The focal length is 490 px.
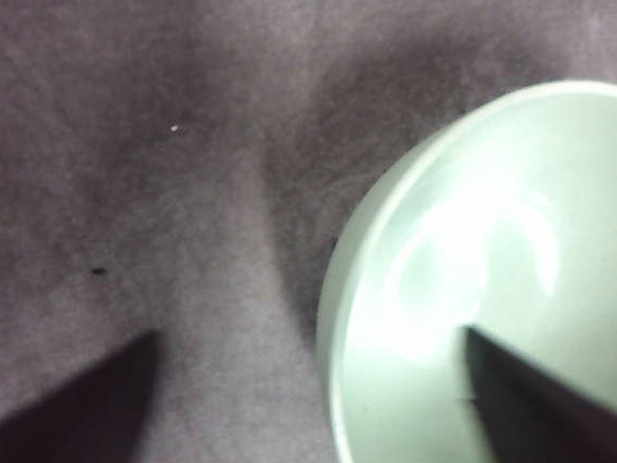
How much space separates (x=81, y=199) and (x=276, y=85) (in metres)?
0.068

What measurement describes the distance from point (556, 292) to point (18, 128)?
7.15 inches

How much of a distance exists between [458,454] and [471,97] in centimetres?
12.3

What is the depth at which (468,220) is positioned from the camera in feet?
0.564

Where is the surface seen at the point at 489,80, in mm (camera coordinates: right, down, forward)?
(67, -56, 179)

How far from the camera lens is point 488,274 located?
0.178 meters

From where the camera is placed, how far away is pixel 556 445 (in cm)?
7.8

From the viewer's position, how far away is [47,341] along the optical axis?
144 mm

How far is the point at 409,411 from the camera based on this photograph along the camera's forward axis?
0.530ft

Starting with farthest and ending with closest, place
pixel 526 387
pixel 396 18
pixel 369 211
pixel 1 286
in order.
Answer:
1. pixel 396 18
2. pixel 1 286
3. pixel 369 211
4. pixel 526 387

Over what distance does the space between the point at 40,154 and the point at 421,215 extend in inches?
4.65

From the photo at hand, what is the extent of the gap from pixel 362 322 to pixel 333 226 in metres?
0.034

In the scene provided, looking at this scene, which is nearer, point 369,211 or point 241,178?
point 369,211

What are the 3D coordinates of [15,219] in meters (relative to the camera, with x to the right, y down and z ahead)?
(-0.082, -0.003, 0.138)

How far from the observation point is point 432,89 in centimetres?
17.3

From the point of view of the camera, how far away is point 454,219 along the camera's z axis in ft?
0.560

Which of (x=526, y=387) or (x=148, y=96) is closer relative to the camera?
(x=526, y=387)

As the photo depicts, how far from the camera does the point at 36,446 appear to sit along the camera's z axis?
75 millimetres

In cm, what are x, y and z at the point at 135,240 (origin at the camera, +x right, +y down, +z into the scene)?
(-5.2, 0.3, 14.8)

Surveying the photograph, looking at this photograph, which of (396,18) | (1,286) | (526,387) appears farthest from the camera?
(396,18)

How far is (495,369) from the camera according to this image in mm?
96

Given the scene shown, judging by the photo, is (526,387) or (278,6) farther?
(278,6)

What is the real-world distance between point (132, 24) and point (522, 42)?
5.40 inches
